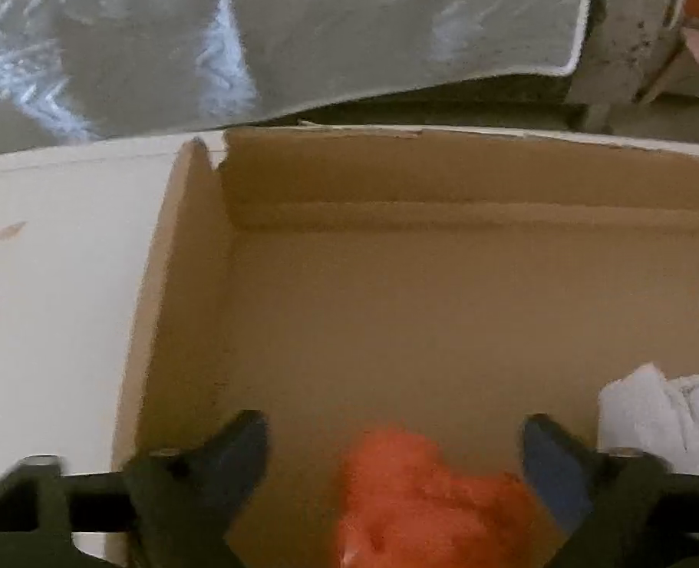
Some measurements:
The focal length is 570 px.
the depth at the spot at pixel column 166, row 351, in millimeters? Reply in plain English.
I'd estimate 147 mm.

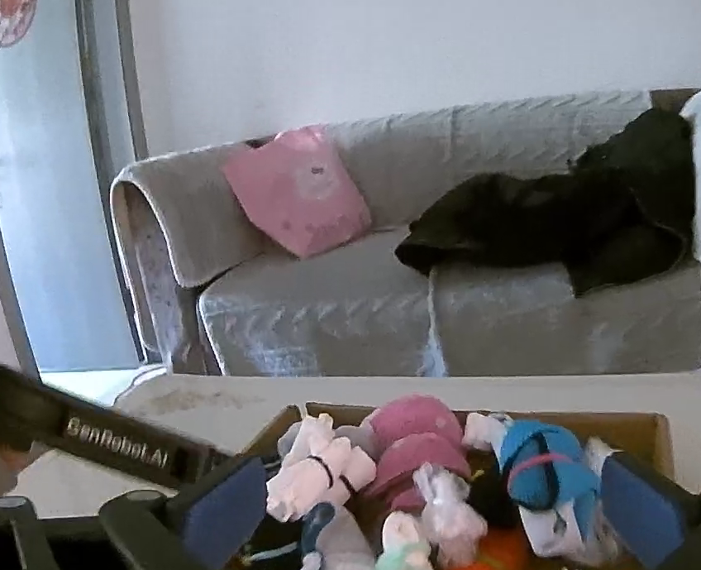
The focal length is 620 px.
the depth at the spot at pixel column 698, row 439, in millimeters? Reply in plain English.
I'd estimate 443 mm.

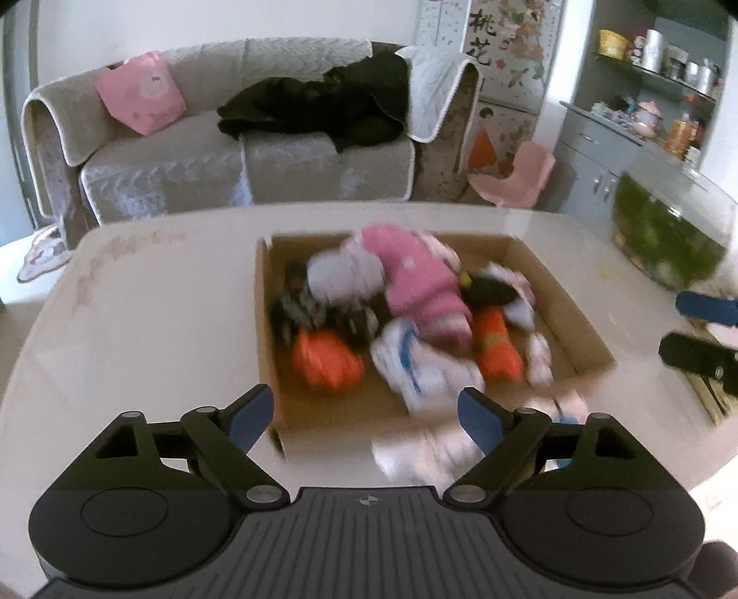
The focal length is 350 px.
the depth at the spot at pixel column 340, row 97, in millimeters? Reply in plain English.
I'd estimate 994 mm.

